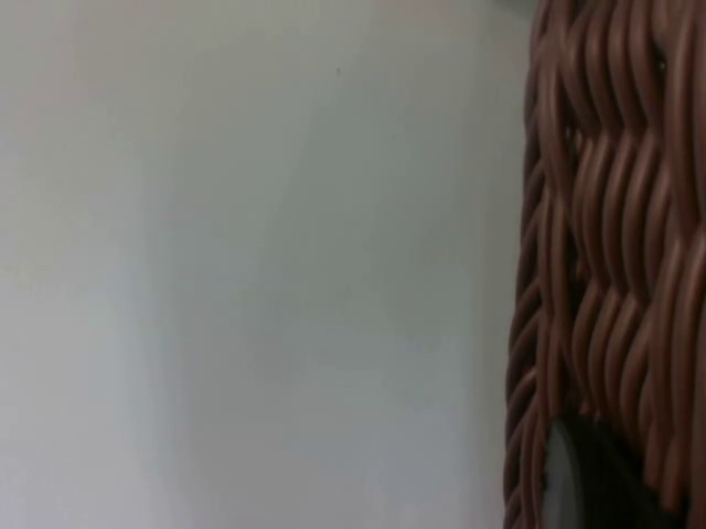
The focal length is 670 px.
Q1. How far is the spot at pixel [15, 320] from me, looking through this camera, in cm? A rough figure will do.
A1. 20 centimeters or so.

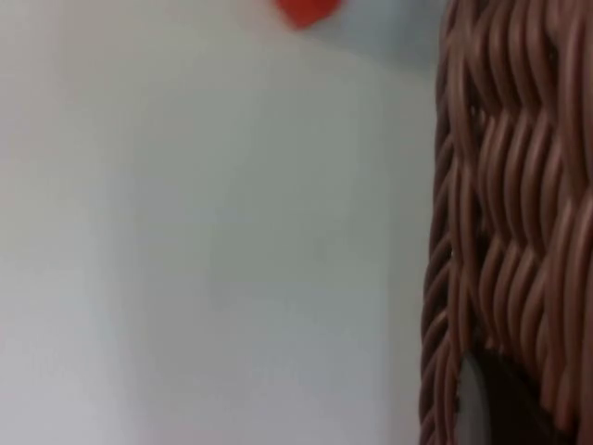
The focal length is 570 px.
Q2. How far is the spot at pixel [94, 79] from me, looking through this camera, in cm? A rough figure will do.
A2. 21 centimeters or so.

